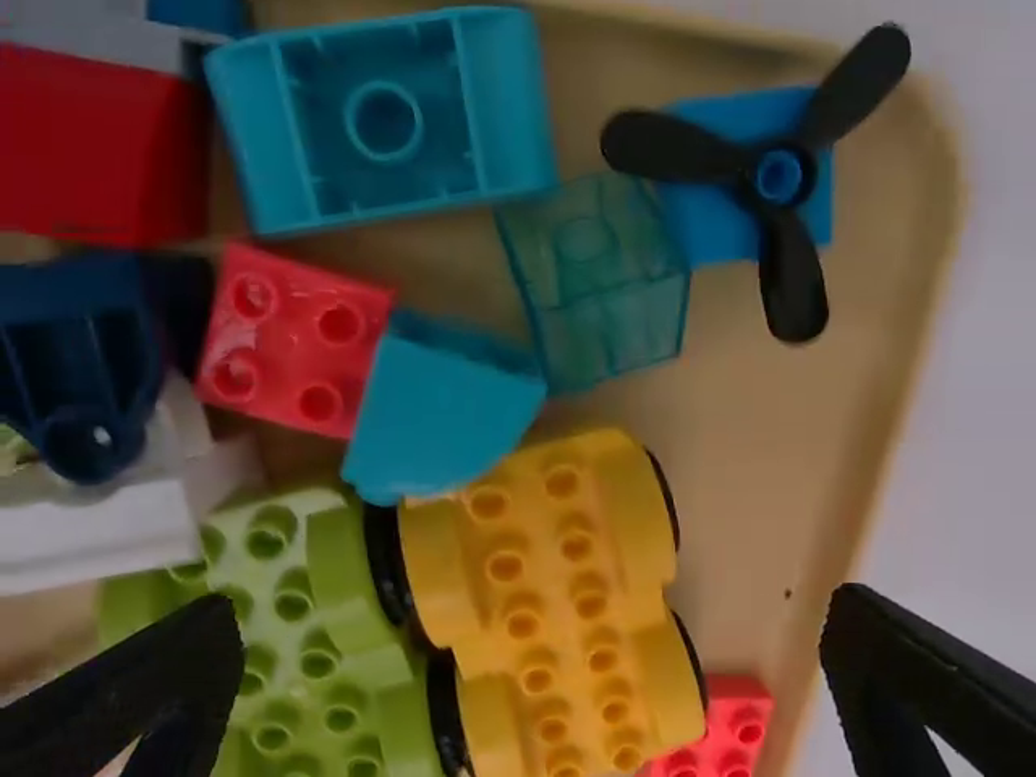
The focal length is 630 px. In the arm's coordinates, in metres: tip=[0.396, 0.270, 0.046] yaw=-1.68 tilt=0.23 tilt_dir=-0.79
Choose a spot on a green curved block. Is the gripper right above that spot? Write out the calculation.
Green curved block: pixel (332, 700)
Where the gripper would land: (503, 495)
Offset right in the picture ≈ -0.042 m
Offset up in the picture ≈ -0.050 m
Picture right, in the arm's axes = (cos(yaw), sin(yaw)) = (cos(-1.68), sin(-1.68)) = (-0.109, -0.994)
Picture up, in the arm's axes = (-sin(yaw), cos(yaw)) = (0.994, -0.109)
Move = offset right × picture right + offset up × picture up = -0.042 × (-0.109, -0.994) + (-0.050) × (0.994, -0.109) = (-0.045, 0.047) m
New position = tip + move = (0.396, 0.270) + (-0.045, 0.047) = (0.351, 0.317) m
Distance to move = √((-0.045)² + 0.047²) = 0.065 m
Lined up (within 0.02 m)? 0.065 ≥ 0.02, so no
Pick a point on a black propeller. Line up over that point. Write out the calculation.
Black propeller: pixel (649, 144)
Where the gripper would land: (503, 495)
Offset right in the picture ≈ 0.029 m
Offset up in the picture ≈ 0.073 m
Picture right, in the arm's axes = (cos(yaw), sin(yaw)) = (cos(-1.68), sin(-1.68)) = (-0.109, -0.994)
Picture up, in the arm's axes = (-sin(yaw), cos(yaw)) = (0.994, -0.109)
Move = offset right × picture right + offset up × picture up = 0.029 × (-0.109, -0.994) + 0.073 × (0.994, -0.109) = (0.069, -0.037) m
New position = tip + move = (0.396, 0.270) + (0.069, -0.037) = (0.465, 0.233) m
Distance to move = √(0.069² + (-0.037)²) = 0.078 m
Lined up before the move (within 0.02 m)? 0.078 ≥ 0.02, so no
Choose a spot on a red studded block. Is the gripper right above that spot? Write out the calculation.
Red studded block: pixel (297, 331)
Where the gripper would land: (503, 495)
Offset right in the picture ≈ -0.040 m
Offset up in the picture ≈ 0.038 m
Picture right, in the arm's axes = (cos(yaw), sin(yaw)) = (cos(-1.68), sin(-1.68)) = (-0.109, -0.994)
Picture up, in the arm's axes = (-sin(yaw), cos(yaw)) = (0.994, -0.109)
Move = offset right × picture right + offset up × picture up = -0.040 × (-0.109, -0.994) + 0.038 × (0.994, -0.109) = (0.042, 0.036) m
New position = tip + move = (0.396, 0.270) + (0.042, 0.036) = (0.438, 0.306) m
Distance to move = √(0.042² + 0.036²) = 0.055 m
Lined up (within 0.02 m)? 0.055 ≥ 0.02, so no
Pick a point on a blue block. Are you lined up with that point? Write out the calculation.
Blue block: pixel (358, 122)
Where the gripper would land: (503, 495)
Offset right in the picture ≈ -0.026 m
Offset up in the picture ≈ 0.077 m
Picture right, in the arm's axes = (cos(yaw), sin(yaw)) = (cos(-1.68), sin(-1.68)) = (-0.109, -0.994)
Picture up, in the arm's axes = (-sin(yaw), cos(yaw)) = (0.994, -0.109)
Move = offset right × picture right + offset up × picture up = -0.026 × (-0.109, -0.994) + 0.077 × (0.994, -0.109) = (0.079, 0.017) m
New position = tip + move = (0.396, 0.270) + (0.079, 0.017) = (0.475, 0.287) m
Distance to move = √(0.079² + 0.017²) = 0.081 m
Lined up (within 0.02 m)? 0.081 ≥ 0.02, so no
